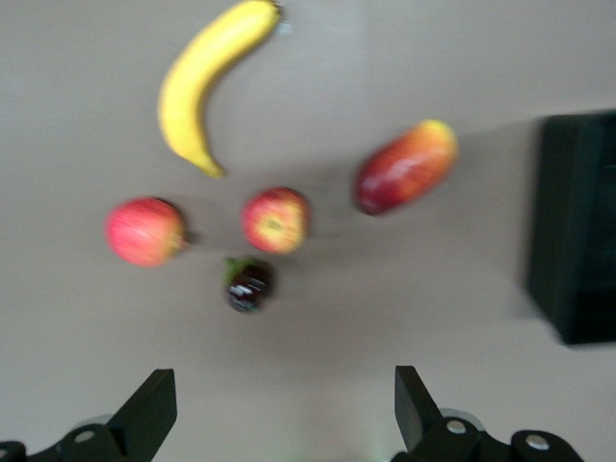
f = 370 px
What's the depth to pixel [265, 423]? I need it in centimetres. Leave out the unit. 57.2
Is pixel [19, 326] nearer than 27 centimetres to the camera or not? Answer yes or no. no
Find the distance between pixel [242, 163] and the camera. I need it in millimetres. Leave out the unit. 430
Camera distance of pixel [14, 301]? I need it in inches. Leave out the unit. 20.0
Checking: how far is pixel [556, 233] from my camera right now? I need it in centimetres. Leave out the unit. 37.4
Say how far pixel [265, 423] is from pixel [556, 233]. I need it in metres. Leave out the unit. 0.476
